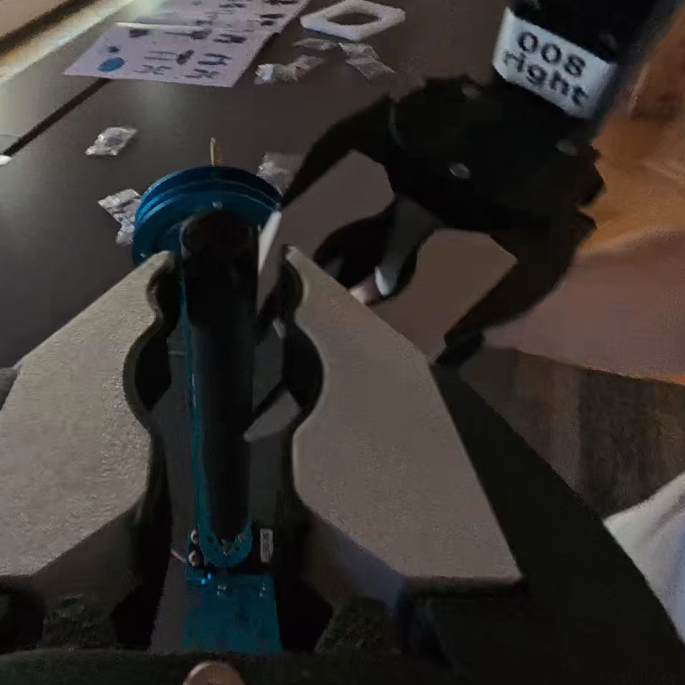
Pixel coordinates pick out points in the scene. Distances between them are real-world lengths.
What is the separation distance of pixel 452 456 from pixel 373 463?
0.011m

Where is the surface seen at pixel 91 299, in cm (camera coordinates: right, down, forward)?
(-21.8, -3.7, 44.9)

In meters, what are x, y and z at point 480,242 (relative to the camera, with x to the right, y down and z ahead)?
(0.042, -0.033, 0.194)

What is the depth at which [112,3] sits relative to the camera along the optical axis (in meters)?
4.318

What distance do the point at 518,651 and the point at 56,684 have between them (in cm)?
4.5

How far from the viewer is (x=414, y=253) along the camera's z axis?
0.190 metres

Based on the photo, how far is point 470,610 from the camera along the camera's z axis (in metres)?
0.066

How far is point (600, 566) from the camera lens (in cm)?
7.3

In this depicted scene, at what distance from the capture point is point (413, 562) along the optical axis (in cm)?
7.0

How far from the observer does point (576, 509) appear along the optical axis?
8.0cm

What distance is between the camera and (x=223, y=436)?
0.536ft

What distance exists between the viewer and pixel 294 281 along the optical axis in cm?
11.9

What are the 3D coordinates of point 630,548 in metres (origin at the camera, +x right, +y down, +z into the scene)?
(0.179, 0.132, 0.424)

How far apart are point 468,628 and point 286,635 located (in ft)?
0.856

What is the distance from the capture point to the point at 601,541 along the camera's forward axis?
7.6 centimetres
